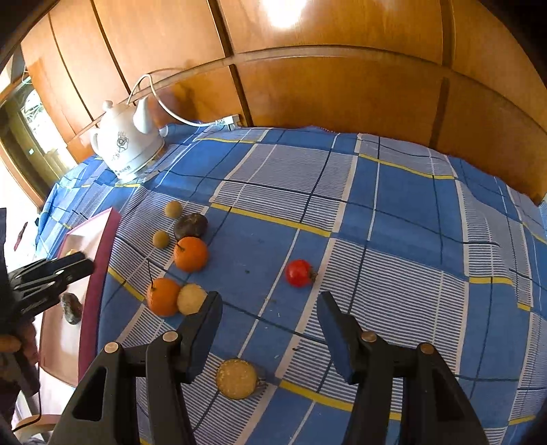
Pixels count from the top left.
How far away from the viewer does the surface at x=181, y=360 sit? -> 6.4 centimeters
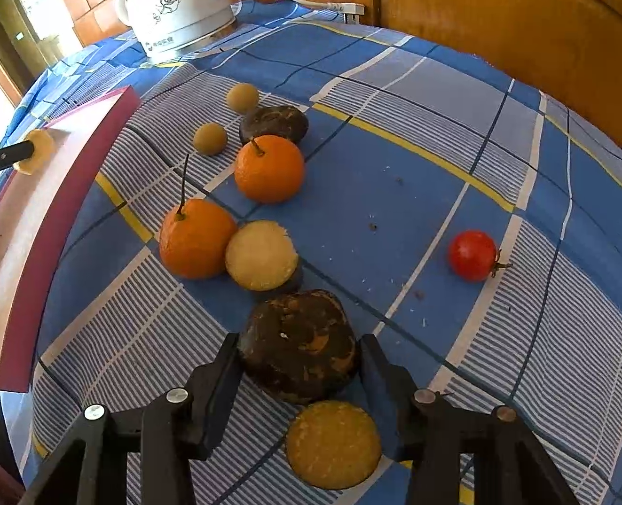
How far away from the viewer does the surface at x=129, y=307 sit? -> 14.0 centimeters
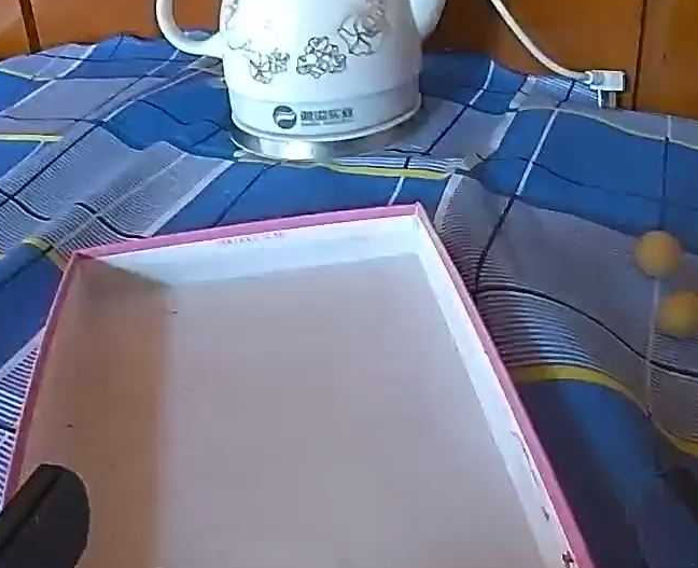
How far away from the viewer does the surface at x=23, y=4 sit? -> 75.9 centimeters
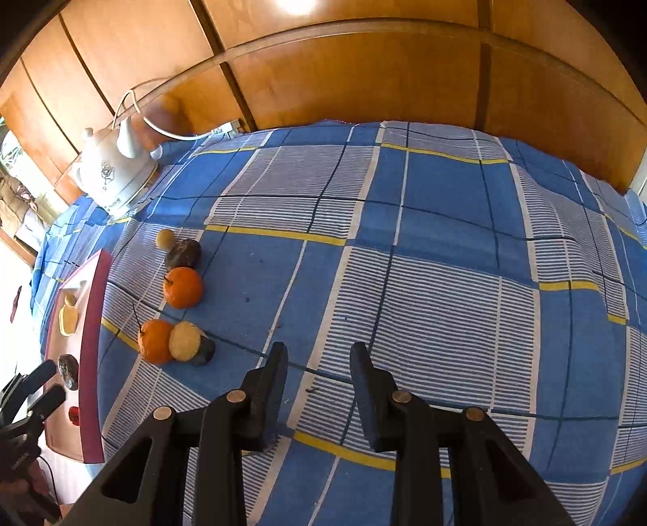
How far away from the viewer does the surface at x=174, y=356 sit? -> 16.6 centimeters
